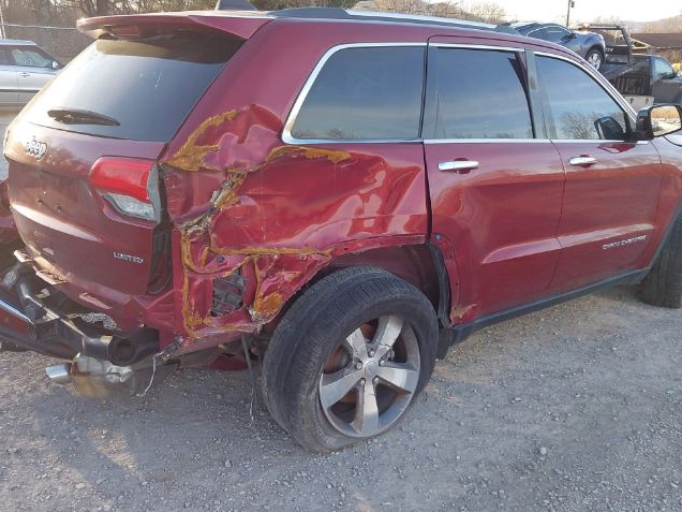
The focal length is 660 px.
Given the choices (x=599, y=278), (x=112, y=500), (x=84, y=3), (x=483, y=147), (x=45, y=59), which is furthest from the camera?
(x=84, y=3)

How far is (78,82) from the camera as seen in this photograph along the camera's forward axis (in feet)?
10.0

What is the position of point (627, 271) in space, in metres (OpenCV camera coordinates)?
(1.93, 0.10, 4.38)

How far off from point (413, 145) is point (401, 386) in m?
1.12

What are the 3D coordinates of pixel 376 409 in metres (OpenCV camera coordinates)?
(0.17, 0.71, 3.04)

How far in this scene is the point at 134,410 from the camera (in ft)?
10.7

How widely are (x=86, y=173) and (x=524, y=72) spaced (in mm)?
2305

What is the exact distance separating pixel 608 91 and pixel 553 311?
1583 millimetres

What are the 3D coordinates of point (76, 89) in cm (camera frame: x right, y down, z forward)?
(-120, -75, 301)

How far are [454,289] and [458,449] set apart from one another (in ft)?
2.49

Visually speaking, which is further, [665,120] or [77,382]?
[665,120]

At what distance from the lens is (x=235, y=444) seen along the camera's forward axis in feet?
9.94

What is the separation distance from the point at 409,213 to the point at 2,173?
7.29 m

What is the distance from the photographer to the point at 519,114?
348 cm

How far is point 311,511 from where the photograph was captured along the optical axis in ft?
8.61

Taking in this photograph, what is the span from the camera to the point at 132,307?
2.58 m

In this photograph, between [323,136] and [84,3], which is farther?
[84,3]

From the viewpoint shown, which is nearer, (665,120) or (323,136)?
(323,136)

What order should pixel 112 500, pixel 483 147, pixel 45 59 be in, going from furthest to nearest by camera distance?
pixel 45 59
pixel 483 147
pixel 112 500

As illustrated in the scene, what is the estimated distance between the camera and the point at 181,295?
2.44 meters

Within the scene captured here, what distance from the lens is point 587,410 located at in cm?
341

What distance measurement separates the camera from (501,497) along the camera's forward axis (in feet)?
8.96

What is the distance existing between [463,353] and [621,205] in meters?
1.34
